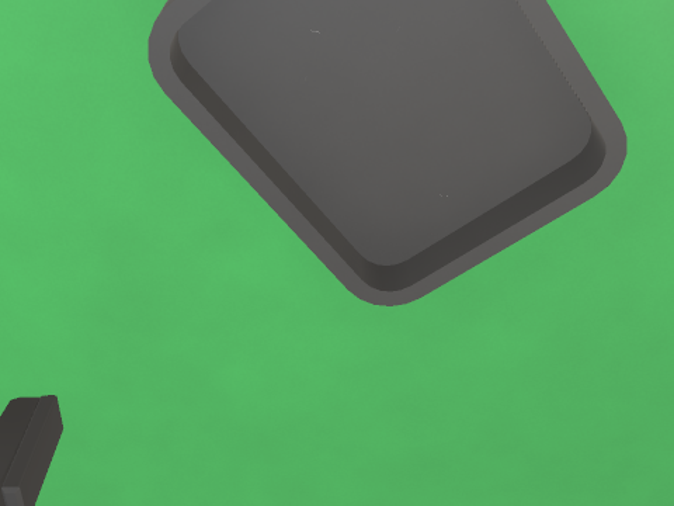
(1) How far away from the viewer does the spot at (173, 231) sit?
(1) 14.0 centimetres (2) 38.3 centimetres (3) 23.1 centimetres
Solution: 3
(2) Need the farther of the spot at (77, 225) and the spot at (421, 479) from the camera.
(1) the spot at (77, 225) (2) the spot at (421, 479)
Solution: 2
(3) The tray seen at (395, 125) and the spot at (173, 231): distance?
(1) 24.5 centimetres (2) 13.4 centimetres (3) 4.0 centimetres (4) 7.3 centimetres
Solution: 4
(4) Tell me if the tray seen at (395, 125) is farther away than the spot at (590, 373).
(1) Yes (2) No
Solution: 2
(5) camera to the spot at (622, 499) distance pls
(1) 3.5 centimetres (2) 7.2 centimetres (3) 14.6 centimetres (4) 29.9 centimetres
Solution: 4
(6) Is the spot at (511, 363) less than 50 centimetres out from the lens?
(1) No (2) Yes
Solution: 2
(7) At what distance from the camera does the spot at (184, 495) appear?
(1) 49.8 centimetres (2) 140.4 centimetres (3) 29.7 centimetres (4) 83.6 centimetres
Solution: 3
